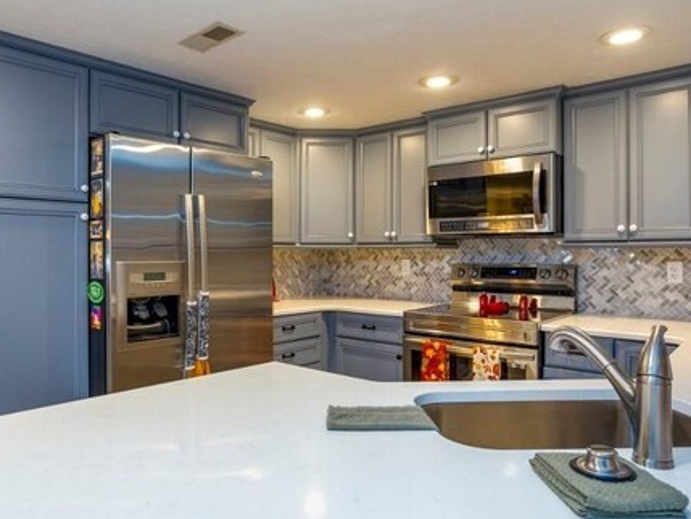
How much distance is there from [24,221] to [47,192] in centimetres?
17

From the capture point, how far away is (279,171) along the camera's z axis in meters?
4.12

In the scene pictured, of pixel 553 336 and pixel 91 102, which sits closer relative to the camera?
pixel 553 336

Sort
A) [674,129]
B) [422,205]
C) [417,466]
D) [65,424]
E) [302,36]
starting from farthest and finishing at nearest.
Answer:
[422,205] > [674,129] > [302,36] > [65,424] > [417,466]

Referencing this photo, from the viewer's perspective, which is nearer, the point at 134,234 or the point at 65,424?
the point at 65,424

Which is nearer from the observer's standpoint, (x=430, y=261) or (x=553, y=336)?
(x=553, y=336)

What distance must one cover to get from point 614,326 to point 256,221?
1958 mm

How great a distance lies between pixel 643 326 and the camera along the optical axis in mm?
3001

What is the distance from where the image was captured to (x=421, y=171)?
397 cm

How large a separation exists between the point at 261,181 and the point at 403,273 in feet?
5.44

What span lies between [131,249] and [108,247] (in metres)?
0.10

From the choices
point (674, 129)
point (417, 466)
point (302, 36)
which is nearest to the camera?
point (417, 466)

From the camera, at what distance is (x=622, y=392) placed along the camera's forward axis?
3.83 feet

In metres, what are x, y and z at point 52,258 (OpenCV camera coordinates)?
(-1.36, 0.00, 2.58)

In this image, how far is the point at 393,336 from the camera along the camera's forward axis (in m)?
3.68

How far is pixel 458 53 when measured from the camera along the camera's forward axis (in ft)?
9.02

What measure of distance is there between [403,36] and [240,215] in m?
1.24

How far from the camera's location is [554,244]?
369cm

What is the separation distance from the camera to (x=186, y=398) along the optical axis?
1435 mm

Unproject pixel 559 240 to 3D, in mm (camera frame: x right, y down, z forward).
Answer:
(1306, -114, 3570)

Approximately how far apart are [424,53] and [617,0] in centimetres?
84

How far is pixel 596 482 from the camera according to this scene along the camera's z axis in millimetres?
920

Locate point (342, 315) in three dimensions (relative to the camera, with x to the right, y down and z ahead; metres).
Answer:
(-0.03, 0.38, 3.97)
